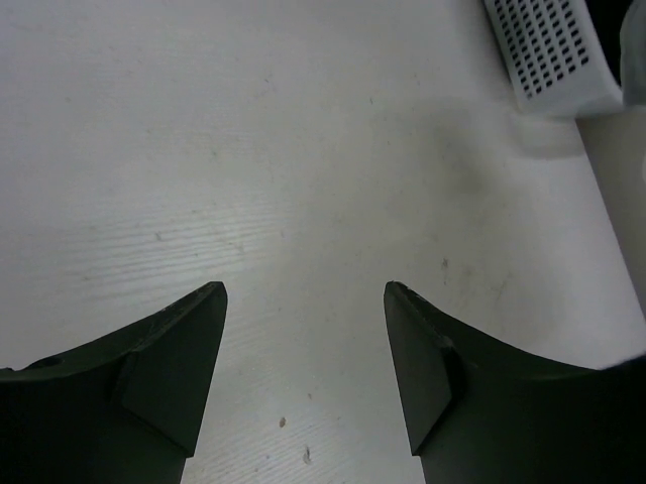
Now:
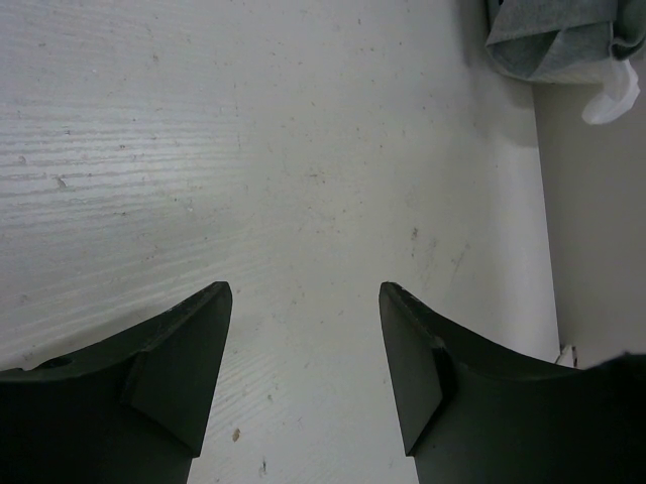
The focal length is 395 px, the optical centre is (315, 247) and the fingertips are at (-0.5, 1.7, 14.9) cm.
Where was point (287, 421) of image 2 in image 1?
[327, 418]
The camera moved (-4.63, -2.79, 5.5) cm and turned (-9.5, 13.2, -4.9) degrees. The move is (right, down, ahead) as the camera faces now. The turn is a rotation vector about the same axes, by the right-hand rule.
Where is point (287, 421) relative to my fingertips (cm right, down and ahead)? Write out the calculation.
Same point in image 1: (327, 418)
Lens distortion: small
Corrected for the turn = (327, 418) rotated by (9.5, -13.2, 4.9) degrees = (225, 344)
Parallax in y = 344 - 421 = -77 px
Pixels from centre = 344 - 247 = 97 px
Depth = (focal length * move down - pixels from centre * move ahead) / parallax = (395 * (-2.79) - 97 * 5.5) / (-77) = (-1102.05 - 533.5) / (-77) = -1635.55 / (-77) = 21.2 cm
Right of the camera = (x - centre x) * depth / focal length = (287 - 315) * 21.2 / 395 = -1.5 cm
Down from the camera = (y - centre y) * depth / focal length = (421 - 247) * 21.2 / 395 = 9.3 cm
From the fingertips = (right, down, depth) - fingertips = (-1.5, 9.3, 21.2) - (-0.5, 1.7, 14.9) = (-1.0, 7.6, 6.3) cm
Would the fingertips close on that exact spot? no
